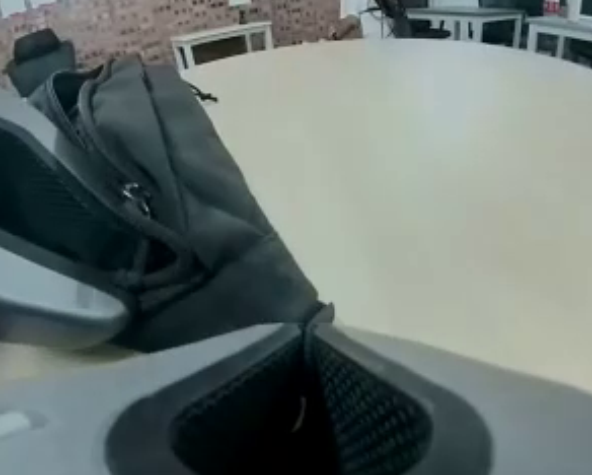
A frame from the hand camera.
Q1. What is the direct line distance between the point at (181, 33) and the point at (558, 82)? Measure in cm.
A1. approx 305 centimetres

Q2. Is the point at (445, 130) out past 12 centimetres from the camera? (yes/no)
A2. yes

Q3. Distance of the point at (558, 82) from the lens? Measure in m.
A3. Estimated at 0.33 metres.

